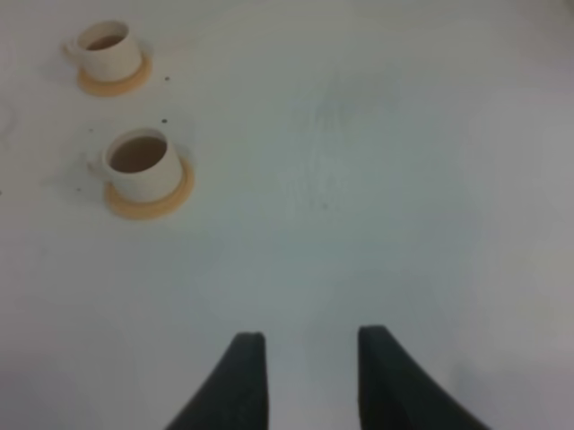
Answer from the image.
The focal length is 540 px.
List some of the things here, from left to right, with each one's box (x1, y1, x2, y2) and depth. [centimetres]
1. white mug: [64, 21, 143, 82]; 54.2 cm
2. round wooden coaster: [77, 54, 152, 97]; 58.1 cm
3. white mug: [88, 128, 183, 203]; 47.4 cm
4. round wooden coaster: [104, 157, 195, 220]; 46.9 cm

